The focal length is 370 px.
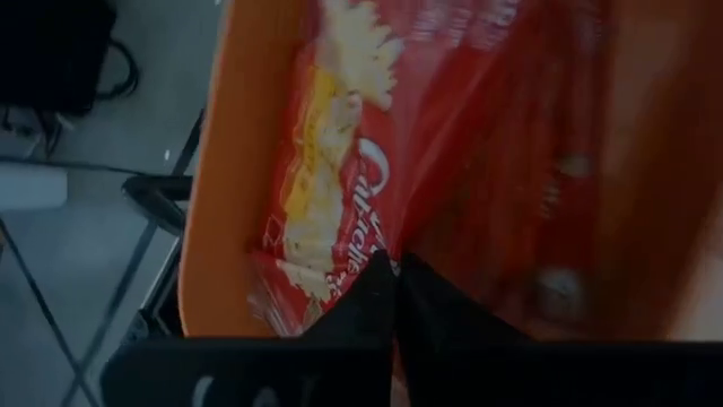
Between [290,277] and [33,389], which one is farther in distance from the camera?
[33,389]

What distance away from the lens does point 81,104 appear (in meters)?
1.794

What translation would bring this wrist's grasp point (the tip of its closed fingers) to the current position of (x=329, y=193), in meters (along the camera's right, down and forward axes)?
(-0.023, -0.024, 0.023)

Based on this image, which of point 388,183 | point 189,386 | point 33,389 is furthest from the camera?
point 33,389

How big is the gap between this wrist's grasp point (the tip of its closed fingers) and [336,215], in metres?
0.033

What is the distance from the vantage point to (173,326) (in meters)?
0.331

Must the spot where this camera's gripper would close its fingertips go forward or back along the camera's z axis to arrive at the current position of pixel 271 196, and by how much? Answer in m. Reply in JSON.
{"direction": "forward", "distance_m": 0.049}

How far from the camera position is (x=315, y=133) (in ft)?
0.454

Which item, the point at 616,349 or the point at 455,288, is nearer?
the point at 616,349

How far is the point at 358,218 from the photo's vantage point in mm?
121

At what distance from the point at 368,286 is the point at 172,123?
5.765 ft

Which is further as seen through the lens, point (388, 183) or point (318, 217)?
point (318, 217)

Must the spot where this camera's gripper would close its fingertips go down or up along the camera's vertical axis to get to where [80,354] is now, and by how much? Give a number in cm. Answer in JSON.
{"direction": "down", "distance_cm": 79.4}

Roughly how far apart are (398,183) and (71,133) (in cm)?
250.7

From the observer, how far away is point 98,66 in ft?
5.794

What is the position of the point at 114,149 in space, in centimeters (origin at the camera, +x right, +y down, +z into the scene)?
(-123.9, -28.4, 179.8)

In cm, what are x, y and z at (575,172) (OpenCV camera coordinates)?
(8.4, -1.4, 14.4)

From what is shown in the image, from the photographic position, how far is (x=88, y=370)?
1959mm

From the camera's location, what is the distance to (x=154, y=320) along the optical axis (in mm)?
337

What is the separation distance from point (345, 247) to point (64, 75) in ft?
7.167

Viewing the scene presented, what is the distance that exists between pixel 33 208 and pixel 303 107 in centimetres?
253.2

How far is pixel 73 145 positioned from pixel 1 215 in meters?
1.018

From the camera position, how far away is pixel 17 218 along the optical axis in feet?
7.652

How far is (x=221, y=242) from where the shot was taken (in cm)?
15.4

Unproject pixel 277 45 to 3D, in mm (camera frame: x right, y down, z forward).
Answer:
(-34, -63, 142)

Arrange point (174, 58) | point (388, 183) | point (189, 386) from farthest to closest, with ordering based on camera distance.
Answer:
point (174, 58) > point (388, 183) > point (189, 386)

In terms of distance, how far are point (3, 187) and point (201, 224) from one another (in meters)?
2.369
